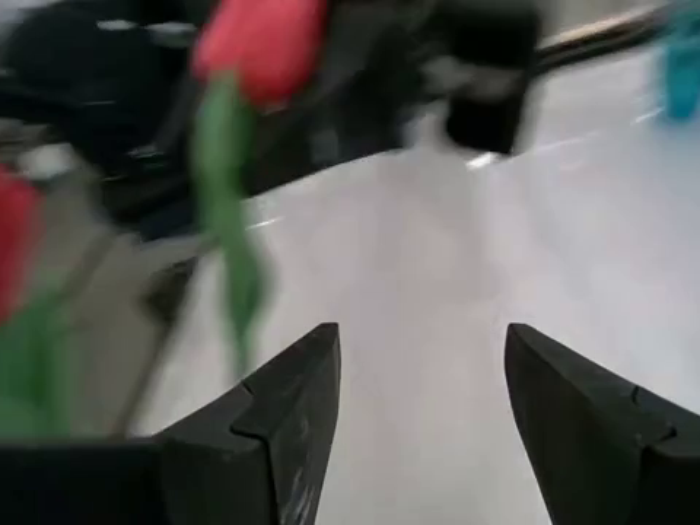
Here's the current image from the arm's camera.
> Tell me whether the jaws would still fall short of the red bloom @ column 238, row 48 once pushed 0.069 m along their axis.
yes
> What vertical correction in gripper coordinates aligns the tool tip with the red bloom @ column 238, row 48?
Shift 0.069 m up.
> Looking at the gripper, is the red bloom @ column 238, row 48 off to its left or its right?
Going by the photo, left.
